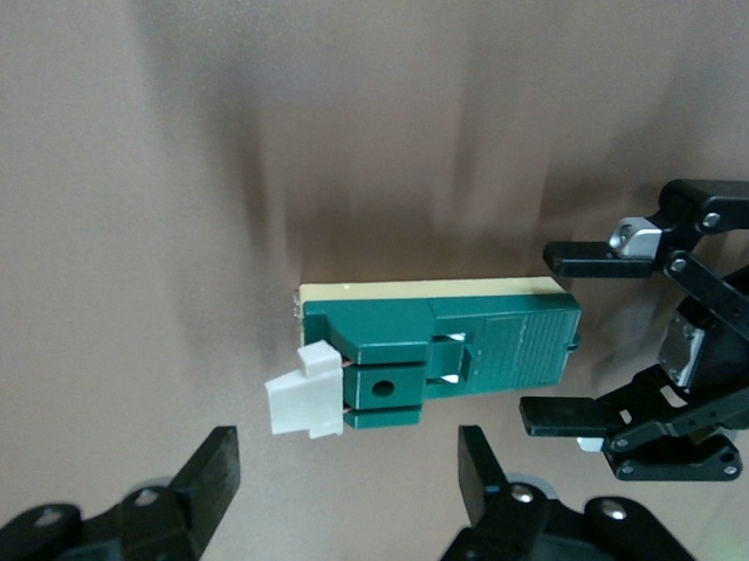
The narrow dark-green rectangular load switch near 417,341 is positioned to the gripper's right.
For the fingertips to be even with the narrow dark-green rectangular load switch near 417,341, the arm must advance 5 millimetres.
